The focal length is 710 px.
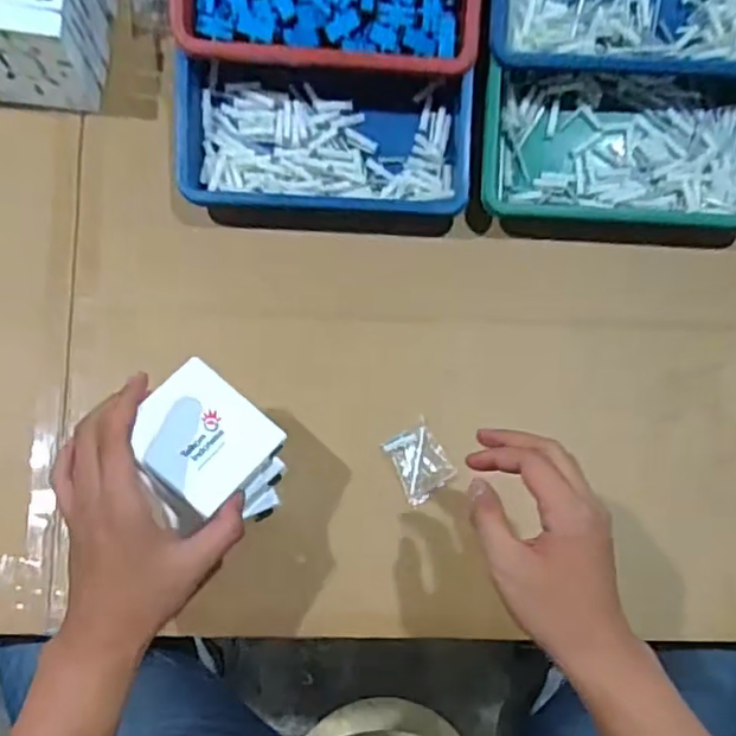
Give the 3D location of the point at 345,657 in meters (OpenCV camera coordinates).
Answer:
(-0.041, 0.523, 1.204)

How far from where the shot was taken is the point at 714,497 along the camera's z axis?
0.564 meters

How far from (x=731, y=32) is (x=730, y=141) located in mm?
80

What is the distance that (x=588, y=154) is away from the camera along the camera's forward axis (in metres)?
0.656

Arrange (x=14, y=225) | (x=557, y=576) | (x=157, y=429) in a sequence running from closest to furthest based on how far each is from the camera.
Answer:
(x=557, y=576)
(x=157, y=429)
(x=14, y=225)

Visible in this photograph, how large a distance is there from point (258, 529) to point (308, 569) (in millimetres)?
52

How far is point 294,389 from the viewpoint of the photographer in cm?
61.5

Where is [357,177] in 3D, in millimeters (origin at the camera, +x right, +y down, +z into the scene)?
(-6, -154, 658)

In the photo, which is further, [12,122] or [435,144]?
[12,122]

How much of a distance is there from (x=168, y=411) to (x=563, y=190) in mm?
388

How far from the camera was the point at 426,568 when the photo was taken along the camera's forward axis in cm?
55.5

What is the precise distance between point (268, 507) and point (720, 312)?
437 mm

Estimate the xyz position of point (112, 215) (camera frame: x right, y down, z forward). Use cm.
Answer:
(-22.0, -12.3, 67.7)

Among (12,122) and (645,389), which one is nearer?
(645,389)

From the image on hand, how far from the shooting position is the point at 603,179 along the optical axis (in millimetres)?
650

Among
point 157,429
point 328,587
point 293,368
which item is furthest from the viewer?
point 293,368

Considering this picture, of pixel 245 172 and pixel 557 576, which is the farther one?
pixel 245 172

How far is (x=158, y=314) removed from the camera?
2.131 ft

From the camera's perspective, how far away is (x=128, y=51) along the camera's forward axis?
72.3 cm

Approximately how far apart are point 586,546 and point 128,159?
0.530 m

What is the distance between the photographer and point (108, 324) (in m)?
0.643

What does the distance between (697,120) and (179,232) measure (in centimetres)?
46.0

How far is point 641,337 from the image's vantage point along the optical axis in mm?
667
